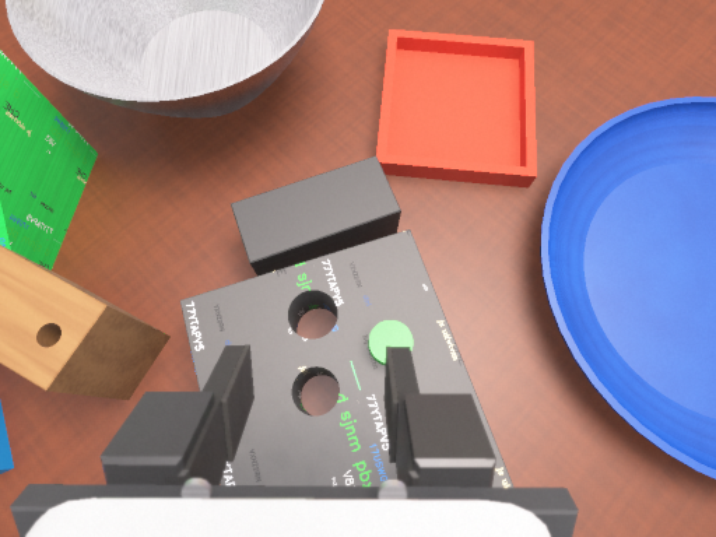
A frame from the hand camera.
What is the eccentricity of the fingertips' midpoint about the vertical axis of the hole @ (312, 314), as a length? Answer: 4cm.
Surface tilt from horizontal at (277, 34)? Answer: 53 degrees.
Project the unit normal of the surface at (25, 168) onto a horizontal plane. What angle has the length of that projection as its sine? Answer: 90 degrees.
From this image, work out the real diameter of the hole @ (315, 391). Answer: 2cm.
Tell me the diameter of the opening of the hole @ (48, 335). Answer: 1cm.
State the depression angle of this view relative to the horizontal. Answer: 71 degrees.
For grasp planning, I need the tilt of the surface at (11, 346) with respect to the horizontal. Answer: 0 degrees.
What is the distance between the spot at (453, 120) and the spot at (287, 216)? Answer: 13cm.
